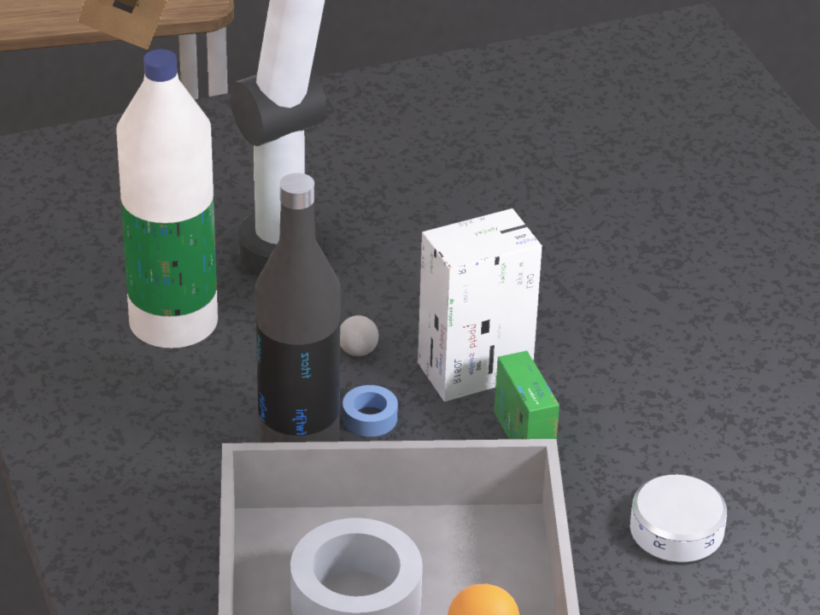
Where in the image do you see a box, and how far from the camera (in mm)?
(477, 300), 2280 mm

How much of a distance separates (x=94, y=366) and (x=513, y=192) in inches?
20.08

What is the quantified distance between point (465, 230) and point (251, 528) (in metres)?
0.344

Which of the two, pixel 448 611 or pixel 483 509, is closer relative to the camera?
pixel 448 611

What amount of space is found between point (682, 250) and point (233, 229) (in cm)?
46.7

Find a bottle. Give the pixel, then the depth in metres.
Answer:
[167, 209], 2.290 metres

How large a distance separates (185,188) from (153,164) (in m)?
0.042

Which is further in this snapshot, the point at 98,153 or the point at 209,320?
the point at 98,153

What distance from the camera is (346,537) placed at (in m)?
2.136

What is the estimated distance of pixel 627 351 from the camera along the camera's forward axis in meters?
2.410

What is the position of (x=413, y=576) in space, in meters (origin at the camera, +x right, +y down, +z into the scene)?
(0.003, 0.231, 2.095)

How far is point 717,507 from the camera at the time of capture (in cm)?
219.2

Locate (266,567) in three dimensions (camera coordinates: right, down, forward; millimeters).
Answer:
(-128, 231, 2167)

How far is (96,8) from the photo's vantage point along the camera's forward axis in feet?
8.507

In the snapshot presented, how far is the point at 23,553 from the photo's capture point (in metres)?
3.344

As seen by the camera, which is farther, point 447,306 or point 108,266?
point 108,266

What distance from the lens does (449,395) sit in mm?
2343

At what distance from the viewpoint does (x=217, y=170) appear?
2.625 metres

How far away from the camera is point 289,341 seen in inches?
85.57
